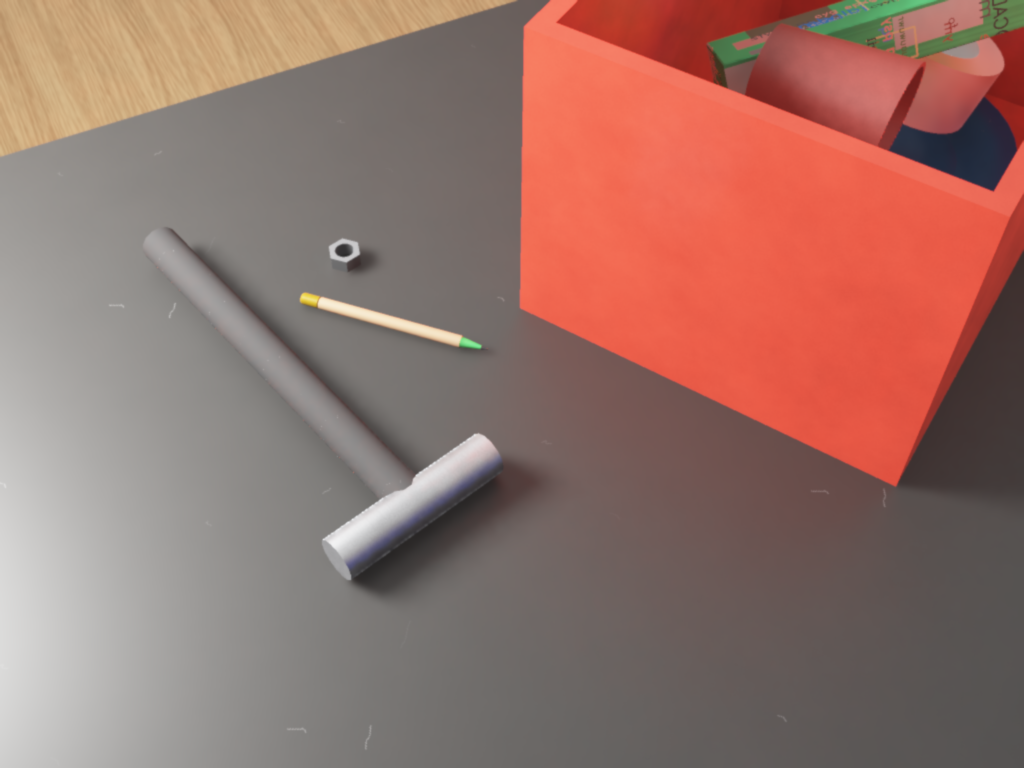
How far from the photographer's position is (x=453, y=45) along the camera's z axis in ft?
3.344

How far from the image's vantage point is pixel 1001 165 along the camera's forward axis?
90.8cm

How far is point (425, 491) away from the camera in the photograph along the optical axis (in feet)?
2.398

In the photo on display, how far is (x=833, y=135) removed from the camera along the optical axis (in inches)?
24.66

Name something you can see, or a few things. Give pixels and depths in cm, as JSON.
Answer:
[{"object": "hammer", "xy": [331, 420], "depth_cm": 76.3}, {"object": "pen", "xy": [388, 321], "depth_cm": 83.3}]

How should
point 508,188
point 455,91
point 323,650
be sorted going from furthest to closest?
1. point 455,91
2. point 508,188
3. point 323,650

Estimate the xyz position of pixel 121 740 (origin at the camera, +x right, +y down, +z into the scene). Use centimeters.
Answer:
(-20.0, 18.2, 66.7)

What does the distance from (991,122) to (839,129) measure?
0.243m

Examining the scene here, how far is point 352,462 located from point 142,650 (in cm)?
15.3

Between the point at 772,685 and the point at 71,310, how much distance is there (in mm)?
498

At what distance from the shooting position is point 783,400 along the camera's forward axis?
768 millimetres

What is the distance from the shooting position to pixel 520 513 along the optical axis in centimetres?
75.3

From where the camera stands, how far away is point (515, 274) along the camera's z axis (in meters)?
0.869

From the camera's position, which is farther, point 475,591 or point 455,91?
point 455,91

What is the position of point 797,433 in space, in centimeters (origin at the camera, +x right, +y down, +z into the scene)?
(17.1, 3.0, 78.2)

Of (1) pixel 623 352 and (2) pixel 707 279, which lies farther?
(1) pixel 623 352

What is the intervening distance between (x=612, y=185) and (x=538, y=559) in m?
0.213

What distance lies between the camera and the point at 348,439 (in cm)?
75.5
